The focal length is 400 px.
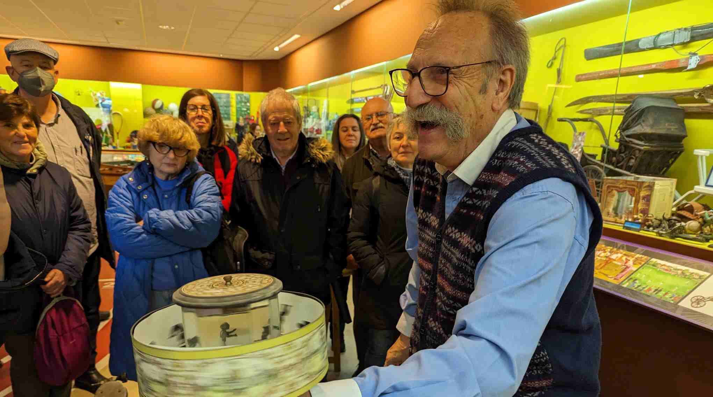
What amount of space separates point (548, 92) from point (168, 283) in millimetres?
2580

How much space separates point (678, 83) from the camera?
6.68 ft

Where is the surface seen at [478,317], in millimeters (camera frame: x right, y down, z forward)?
(202, 197, 664)

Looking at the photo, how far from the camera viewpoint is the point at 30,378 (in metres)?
1.85

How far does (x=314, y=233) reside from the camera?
2053 millimetres

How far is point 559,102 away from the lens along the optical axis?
8.66ft

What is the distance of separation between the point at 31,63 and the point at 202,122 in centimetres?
94

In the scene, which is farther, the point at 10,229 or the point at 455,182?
the point at 10,229

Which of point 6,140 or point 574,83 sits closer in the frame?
point 6,140

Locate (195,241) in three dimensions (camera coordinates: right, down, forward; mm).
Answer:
(-741, 198, 1843)

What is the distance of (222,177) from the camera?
8.38 ft

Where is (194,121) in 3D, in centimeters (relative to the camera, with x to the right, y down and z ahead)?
(-106, -50, 262)

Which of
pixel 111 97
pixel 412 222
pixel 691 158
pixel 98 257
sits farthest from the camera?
pixel 111 97

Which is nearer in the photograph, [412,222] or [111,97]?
[412,222]

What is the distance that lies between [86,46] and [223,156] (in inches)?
314

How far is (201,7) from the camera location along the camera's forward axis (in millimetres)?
5523

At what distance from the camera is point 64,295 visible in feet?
6.68

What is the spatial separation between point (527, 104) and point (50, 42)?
30.2 feet

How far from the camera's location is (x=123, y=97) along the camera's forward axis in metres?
8.30

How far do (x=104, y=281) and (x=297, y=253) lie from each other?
3054 mm

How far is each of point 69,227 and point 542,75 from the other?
9.80 feet

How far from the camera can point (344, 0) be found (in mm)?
5141

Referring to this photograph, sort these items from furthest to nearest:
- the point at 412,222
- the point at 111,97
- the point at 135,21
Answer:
1. the point at 111,97
2. the point at 135,21
3. the point at 412,222
